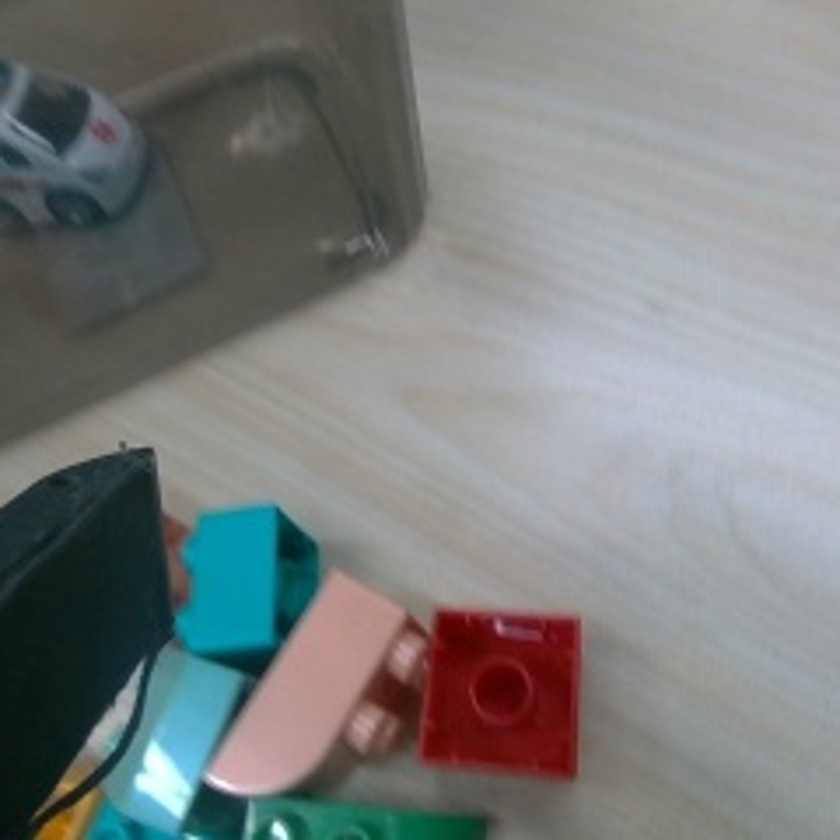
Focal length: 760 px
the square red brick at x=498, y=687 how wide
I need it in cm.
Something like 3.1 centimeters.

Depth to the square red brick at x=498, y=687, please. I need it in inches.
That's 6.3 inches.

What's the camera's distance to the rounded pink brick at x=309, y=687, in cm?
I'd estimate 15.3 centimeters.

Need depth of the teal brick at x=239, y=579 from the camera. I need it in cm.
The teal brick at x=239, y=579 sits about 16.5 centimeters away.

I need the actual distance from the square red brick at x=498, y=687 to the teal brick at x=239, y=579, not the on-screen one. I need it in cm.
~6.0 centimeters

